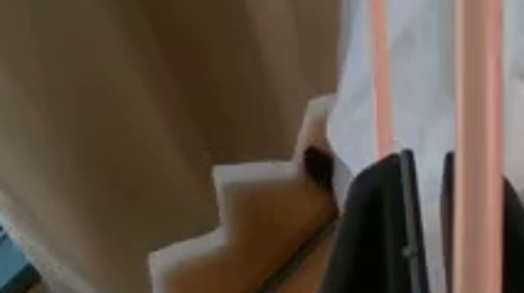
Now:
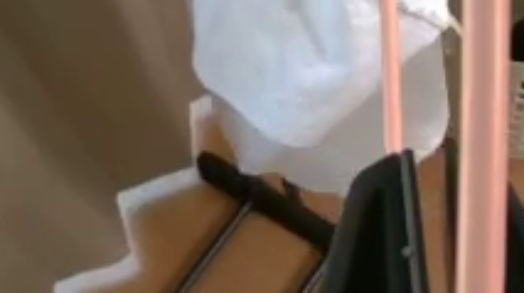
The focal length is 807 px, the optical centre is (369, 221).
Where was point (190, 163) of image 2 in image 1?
[294, 155]
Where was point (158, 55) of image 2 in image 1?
[287, 46]
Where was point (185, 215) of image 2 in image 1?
[285, 205]
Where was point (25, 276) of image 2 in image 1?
[132, 246]
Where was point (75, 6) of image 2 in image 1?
out of view
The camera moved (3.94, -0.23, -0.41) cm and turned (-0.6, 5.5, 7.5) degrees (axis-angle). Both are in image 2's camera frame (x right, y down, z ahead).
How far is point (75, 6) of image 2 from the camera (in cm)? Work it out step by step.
Match in image 1: out of view, so can't triangulate
Estimated depth ~ 95.8 cm
